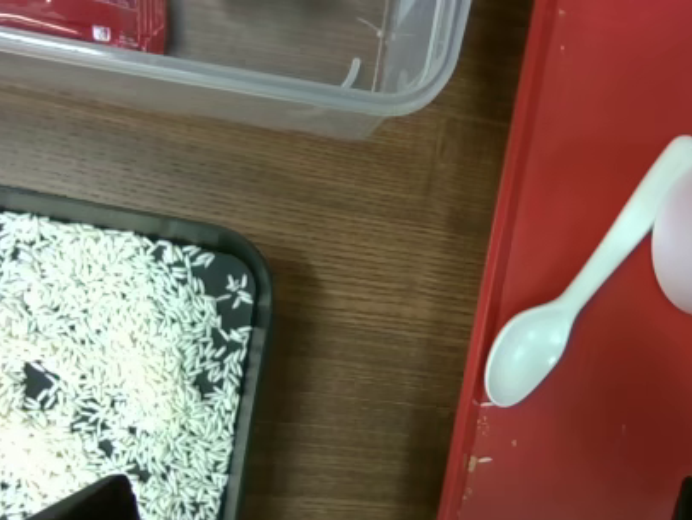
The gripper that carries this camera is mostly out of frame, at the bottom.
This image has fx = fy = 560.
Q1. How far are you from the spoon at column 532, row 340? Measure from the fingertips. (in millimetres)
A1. 176 mm

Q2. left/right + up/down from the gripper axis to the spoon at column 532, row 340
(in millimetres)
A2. Right: 58 mm; down: 56 mm

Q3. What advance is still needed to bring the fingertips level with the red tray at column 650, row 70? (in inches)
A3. 8.6 in

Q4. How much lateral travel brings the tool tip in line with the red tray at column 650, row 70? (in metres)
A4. Right: 0.116 m

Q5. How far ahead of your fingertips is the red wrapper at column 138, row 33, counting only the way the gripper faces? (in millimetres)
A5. 179 mm

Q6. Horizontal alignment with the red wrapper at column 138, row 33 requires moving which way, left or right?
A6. Left

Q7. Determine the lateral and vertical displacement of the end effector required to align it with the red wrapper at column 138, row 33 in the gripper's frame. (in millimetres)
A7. Left: 110 mm; up: 75 mm

